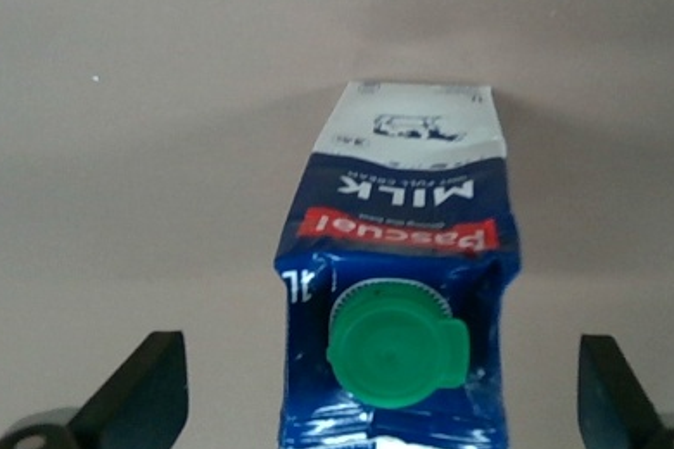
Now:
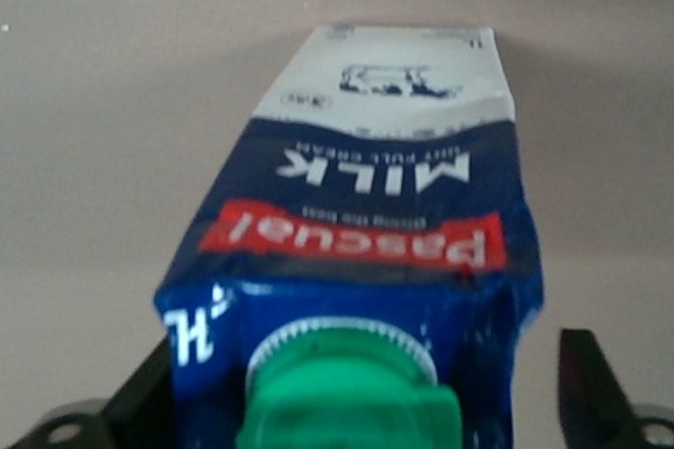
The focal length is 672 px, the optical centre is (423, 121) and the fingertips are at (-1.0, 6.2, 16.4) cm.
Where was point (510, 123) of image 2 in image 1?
[502, 159]
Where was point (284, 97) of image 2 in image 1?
[334, 138]
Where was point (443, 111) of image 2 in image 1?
[452, 150]
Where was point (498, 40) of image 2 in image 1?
[494, 96]
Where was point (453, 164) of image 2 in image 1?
[461, 187]
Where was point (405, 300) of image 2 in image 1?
[432, 266]
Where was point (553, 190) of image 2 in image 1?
[540, 221]
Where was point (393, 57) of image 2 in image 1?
[412, 109]
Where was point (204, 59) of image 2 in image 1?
[257, 106]
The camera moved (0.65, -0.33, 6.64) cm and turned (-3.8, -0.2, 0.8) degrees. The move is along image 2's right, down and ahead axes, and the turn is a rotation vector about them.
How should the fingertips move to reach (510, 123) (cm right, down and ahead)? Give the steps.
Match in image 1: (502, 159)
Lens distortion: small, but there's too little parallax to triangulate reliably
Depth ~ 18.4 cm
Right of the camera = (x - centre x) * depth / focal length = (510 - 423) * 18.4 / 672 = 2.4 cm
Down from the camera = (y - centre y) * depth / focal length = (123 - 121) * 18.4 / 672 = 0.1 cm
From the fingertips = (right, down, depth) - fingertips = (2.4, 0.1, 18.4) - (-1.0, 6.2, 16.4) = (3.4, -6.1, 2.0) cm
Between the fingers? no
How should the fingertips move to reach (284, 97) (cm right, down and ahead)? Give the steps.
Match in image 1: (334, 138)
Lens distortion: small
Corrected for the turn = (334, 138) rotated by (3.8, 0.2, -0.8) degrees = (336, 95)
Shift in x = 336 - 284 = 52 px
Pixels from centre = 336 - 423 = -87 px
Depth = (focal length * move right - pixels from centre * move ahead) / shift = (672 * 0.65 - (-87) * 6.64) / 52 = (436.8 - (-577.68)) / 52 = 1014.48 / 52 = 19.5 cm
Right of the camera = (x - centre x) * depth / focal length = (284 - 423) * 19.5 / 672 = -4.0 cm
Down from the camera = (y - centre y) * depth / focal length = (97 - 121) * 19.5 / 672 = -0.7 cm
From the fingertips = (right, down, depth) - fingertips = (-4.0, -0.7, 19.5) - (-1.0, 6.2, 16.4) = (-3.0, -6.9, 3.1) cm
Between the fingers? no
